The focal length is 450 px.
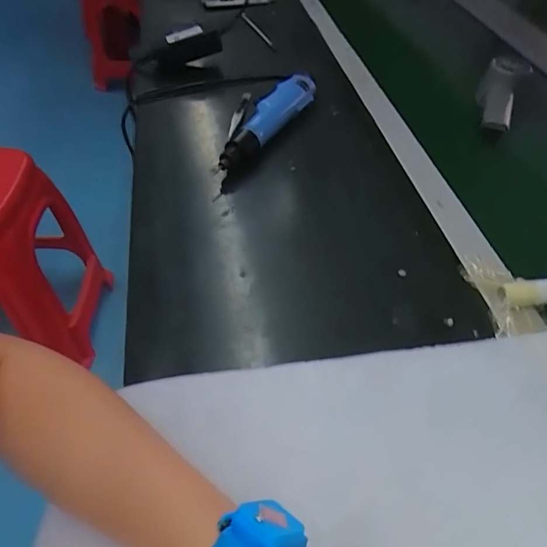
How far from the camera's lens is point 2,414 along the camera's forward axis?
0.271 metres

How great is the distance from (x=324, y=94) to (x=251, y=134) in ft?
0.537

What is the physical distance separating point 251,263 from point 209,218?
84 mm

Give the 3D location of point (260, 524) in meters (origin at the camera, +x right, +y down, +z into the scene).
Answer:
(-0.006, 0.115, 0.205)

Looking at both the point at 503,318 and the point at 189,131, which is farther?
the point at 189,131

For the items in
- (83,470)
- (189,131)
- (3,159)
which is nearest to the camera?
(83,470)

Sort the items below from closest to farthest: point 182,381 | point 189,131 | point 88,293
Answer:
point 182,381
point 189,131
point 88,293

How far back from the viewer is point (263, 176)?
54.2 cm

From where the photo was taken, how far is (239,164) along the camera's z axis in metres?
0.511

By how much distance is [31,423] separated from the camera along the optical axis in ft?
0.881

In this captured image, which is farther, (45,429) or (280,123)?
(280,123)

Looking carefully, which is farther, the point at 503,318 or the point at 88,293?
the point at 88,293

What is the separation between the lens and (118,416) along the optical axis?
10.47 inches

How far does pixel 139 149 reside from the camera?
0.640 m

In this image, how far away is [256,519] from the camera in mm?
206

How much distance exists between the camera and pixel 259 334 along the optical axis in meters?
0.364

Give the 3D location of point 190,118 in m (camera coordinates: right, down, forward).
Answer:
(-0.108, -0.202, 0.588)

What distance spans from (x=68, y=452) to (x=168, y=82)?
533mm

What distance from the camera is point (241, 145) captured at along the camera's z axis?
49.4cm

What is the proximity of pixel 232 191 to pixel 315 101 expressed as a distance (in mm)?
194

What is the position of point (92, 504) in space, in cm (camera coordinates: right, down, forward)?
(-9.9, 12.6, 24.6)

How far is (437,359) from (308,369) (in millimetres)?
99

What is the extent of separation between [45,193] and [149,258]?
2.561 feet
